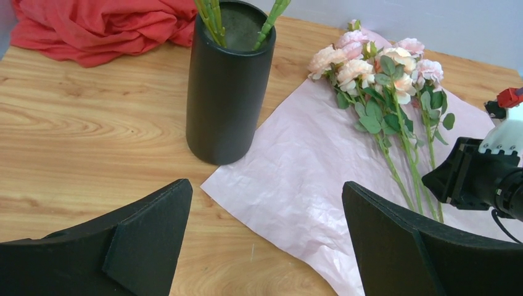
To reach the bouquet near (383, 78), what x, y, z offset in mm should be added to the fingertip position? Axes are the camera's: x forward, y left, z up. (330, -214, 149)
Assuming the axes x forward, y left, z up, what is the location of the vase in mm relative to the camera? (231, 32, 70)
